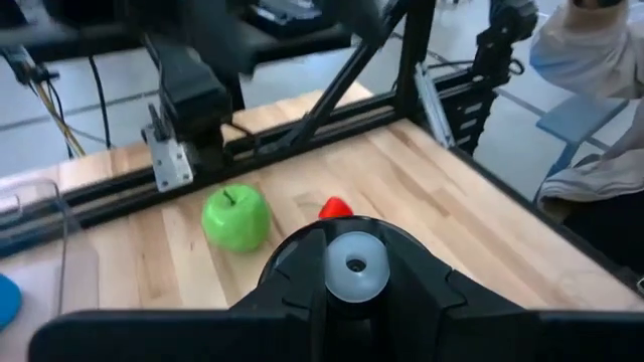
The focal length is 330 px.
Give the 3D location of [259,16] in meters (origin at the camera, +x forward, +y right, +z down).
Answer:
(0.766, -0.155, -0.396)

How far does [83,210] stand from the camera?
445 mm

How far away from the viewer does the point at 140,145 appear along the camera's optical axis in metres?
0.558

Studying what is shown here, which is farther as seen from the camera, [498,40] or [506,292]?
[498,40]

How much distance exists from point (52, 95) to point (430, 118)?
88.7cm

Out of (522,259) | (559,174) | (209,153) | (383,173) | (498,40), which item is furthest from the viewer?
(559,174)

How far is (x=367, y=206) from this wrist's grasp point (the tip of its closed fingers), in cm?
35.5

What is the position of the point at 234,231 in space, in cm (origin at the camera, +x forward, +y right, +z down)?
(37.0, -10.2, 5.4)

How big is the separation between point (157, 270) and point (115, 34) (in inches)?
19.83

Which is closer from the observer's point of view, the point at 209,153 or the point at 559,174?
the point at 209,153

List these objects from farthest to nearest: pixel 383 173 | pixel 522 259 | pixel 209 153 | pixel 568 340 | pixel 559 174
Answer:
1. pixel 559 174
2. pixel 383 173
3. pixel 209 153
4. pixel 522 259
5. pixel 568 340

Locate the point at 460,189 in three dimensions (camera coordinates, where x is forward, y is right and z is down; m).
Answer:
(0.481, 0.200, 0.008)

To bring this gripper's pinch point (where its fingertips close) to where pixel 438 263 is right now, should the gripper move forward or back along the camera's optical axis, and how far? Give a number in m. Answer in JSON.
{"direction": "back", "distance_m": 0.031}

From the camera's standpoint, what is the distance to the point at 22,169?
6.099 feet

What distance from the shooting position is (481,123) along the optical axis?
2.371ft

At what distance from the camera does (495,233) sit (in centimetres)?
42.2

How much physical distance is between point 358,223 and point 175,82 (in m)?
0.364

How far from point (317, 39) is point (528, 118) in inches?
70.94

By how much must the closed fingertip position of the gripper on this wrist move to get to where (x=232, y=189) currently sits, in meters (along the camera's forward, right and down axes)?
(0.282, -0.120, -0.012)

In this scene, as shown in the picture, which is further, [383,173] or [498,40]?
[498,40]

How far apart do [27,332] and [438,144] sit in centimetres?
59.5

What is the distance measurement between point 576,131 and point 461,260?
1.710 feet

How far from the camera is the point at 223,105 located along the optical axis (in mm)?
423

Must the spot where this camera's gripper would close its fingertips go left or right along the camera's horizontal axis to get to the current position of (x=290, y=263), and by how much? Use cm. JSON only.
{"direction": "left", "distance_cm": 1.8}

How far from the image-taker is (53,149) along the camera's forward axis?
199.6cm

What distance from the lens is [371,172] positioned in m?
0.511

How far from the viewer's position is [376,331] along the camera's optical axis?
9.0 centimetres
